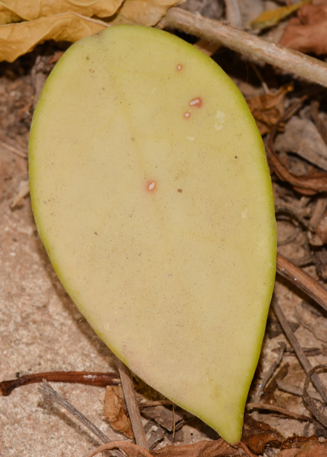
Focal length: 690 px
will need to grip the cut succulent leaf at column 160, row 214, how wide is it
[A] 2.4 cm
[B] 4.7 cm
B
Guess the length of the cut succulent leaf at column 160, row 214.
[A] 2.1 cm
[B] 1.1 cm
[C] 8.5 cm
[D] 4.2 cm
C
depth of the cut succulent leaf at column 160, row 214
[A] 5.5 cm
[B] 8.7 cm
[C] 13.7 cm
C
